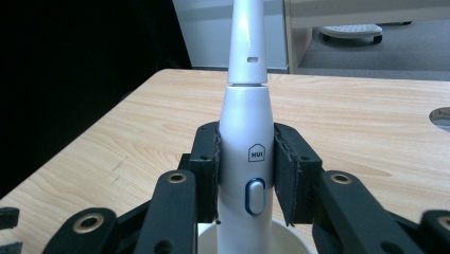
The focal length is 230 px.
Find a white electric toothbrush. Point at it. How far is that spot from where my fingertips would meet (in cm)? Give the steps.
Where the fingertips would meet: at (242, 140), depth ≈ 11.2 cm
White electric toothbrush: at (245, 124), depth ≈ 8.4 cm
Ahead = object depth - fingertip depth = 8.4 - 11.2 = -2.8 cm
Right of the fingertips ≈ -0.1 cm
Down from the fingertips ≈ -0.7 cm
Straight-line distance = √(ahead² + right² + down²) = √((-2.8)² + (-0.1)² + (-0.7)²) = 2.9 cm
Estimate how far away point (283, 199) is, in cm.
8.1
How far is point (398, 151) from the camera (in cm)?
25.4
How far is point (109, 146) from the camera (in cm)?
38.8
